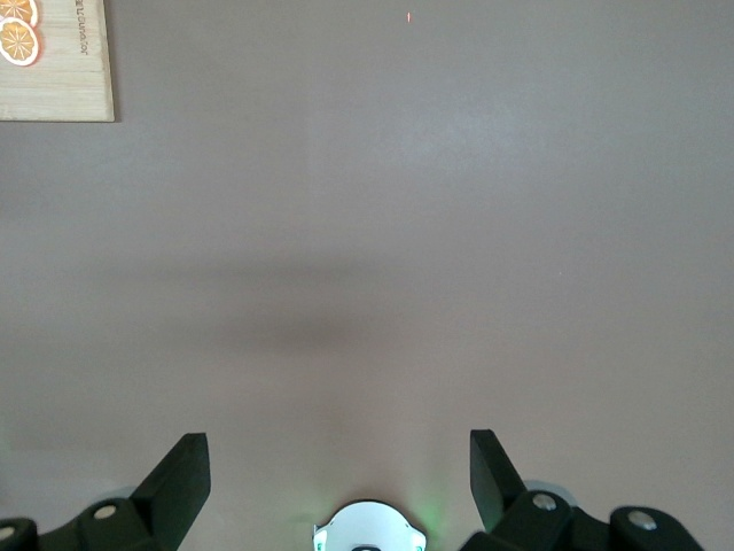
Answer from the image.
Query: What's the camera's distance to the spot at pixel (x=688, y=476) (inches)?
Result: 28.0
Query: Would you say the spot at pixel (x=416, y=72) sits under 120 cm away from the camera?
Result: yes
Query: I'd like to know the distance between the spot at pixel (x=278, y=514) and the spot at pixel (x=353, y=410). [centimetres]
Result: 23.9
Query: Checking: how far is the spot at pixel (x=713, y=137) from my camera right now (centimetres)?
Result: 60.4
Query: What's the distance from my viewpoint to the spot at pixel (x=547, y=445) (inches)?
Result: 27.9
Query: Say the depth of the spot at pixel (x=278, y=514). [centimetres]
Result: 75.5
